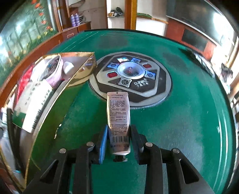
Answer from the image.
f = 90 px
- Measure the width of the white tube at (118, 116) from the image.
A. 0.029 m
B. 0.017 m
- A
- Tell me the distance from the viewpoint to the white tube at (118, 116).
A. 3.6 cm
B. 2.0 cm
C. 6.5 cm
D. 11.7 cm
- D
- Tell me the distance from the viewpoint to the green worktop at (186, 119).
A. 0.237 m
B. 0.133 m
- B
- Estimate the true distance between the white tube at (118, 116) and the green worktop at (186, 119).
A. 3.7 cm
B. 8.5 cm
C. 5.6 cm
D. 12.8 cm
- D
